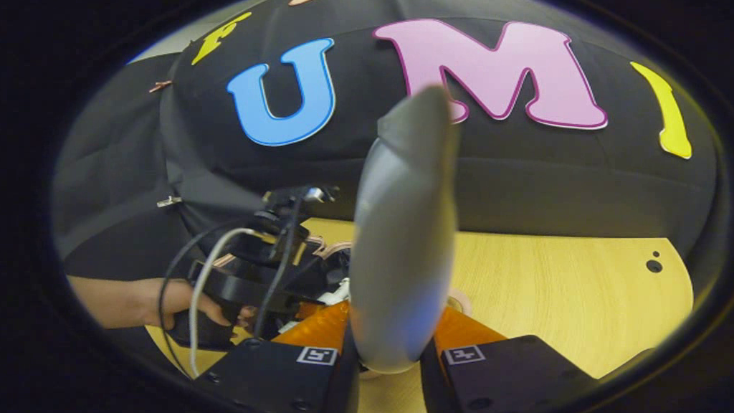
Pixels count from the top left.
i need the depth for pixel (282, 347)
Reply in plain English. From where the picture was taken, pixel (282, 347) is about 64 mm away.
What depth would a depth sensor at the camera report for pixel (405, 89)? Reply in plain English. From the lens, pixel (405, 89) is about 317 mm away.
distance pixel (398, 74) and pixel (282, 347)
Reply in plain English. Between pixel (398, 74) and pixel (282, 347), the distance is 412 mm.
How far back from the lens is pixel (261, 171)? Reply in plain English. Pixel (261, 171) lies at roughly 537 mm from the camera.
Judging by depth only, is pixel (398, 74) nearer to the viewer than pixel (545, 301)? Nope
Pixel (386, 75): less than 100 mm from camera? Nope
What's the camera's distance to pixel (246, 344)? Reply in plain English. The distance between the lens and pixel (246, 344) is 60 mm.
